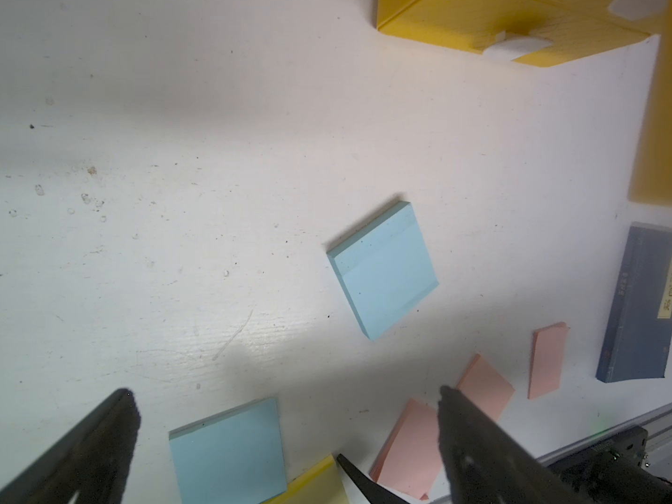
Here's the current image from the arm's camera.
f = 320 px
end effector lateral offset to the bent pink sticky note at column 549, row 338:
29 centimetres right.
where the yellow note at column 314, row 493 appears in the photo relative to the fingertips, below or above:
Below.
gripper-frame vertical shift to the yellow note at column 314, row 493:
22 centimetres down.
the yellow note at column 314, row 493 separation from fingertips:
24 centimetres.
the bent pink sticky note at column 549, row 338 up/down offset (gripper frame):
18 centimetres down.
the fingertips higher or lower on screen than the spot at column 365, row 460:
Higher.
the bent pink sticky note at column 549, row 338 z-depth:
36 centimetres.
